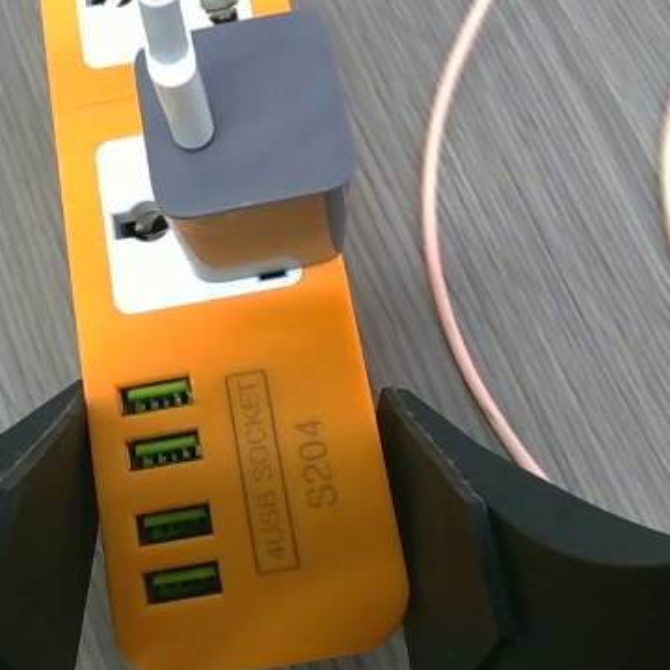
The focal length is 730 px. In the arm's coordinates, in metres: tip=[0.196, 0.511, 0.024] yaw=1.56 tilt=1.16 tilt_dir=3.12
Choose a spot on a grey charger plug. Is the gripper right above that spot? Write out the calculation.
Grey charger plug: at (252, 203)
Where the gripper would land: (244, 407)
Offset right in the image ≈ 0.001 m
Offset up in the image ≈ 0.017 m
Image right, in the arm's axes = (cos(yaw), sin(yaw)) = (cos(1.56), sin(1.56)) = (0.011, 1.000)
Image up, in the arm's axes = (-sin(yaw), cos(yaw)) = (-1.000, 0.011)
Move = offset right × image right + offset up × image up = 0.001 × (0.011, 1.000) + 0.017 × (-1.000, 0.011) = (-0.017, 0.001) m
New position = tip + move = (0.196, 0.511) + (-0.017, 0.001) = (0.179, 0.512) m
Distance to move = √((-0.017)² + 0.001²) = 0.017 m
Lined up (within 0.02 m)? 0.017 < 0.02, so yes
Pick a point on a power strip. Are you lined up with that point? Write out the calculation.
Power strip: at (252, 538)
Where the gripper would land: (244, 407)
Offset right in the image ≈ 0.001 m
Offset up in the image ≈ -0.025 m
Image right, in the arm's axes = (cos(yaw), sin(yaw)) = (cos(1.56), sin(1.56)) = (0.011, 1.000)
Image up, in the arm's axes = (-sin(yaw), cos(yaw)) = (-1.000, 0.011)
Move = offset right × image right + offset up × image up = 0.001 × (0.011, 1.000) + (-0.025) × (-1.000, 0.011) = (0.025, 0.001) m
New position = tip + move = (0.196, 0.511) + (0.025, 0.001) = (0.221, 0.512) m
Distance to move = √(0.025² + 0.001²) = 0.025 m
Lined up (within 0.02 m)? 0.025 ≥ 0.02, so no
